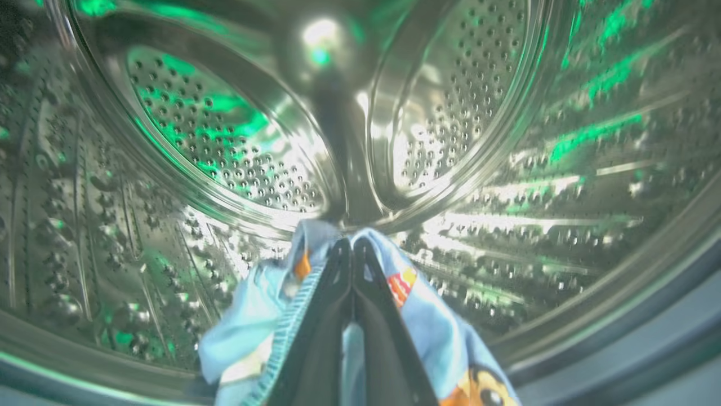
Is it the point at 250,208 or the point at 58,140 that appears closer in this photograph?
the point at 58,140

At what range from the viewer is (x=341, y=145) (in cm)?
35.5

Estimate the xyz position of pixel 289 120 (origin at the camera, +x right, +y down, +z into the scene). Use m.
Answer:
(-0.084, -0.091, 0.342)

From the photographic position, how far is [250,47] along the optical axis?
292 millimetres

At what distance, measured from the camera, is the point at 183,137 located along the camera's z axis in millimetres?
355

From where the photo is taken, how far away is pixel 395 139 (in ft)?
1.186

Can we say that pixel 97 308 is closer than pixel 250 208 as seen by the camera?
Yes

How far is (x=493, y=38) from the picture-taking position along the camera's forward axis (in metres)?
0.313

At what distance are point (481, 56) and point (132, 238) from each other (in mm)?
430

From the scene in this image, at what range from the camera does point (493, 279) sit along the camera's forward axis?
0.955 ft

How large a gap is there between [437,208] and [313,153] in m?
0.200

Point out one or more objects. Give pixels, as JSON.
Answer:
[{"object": "light blue clothes", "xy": [439, 332]}]

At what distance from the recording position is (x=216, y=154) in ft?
1.218

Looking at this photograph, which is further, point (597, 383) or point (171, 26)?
point (171, 26)

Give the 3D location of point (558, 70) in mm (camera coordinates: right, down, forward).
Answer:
(219, -137, 296)

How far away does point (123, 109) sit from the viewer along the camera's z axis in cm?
32.0

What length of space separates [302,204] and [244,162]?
10.0cm

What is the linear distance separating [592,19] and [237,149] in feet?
1.364
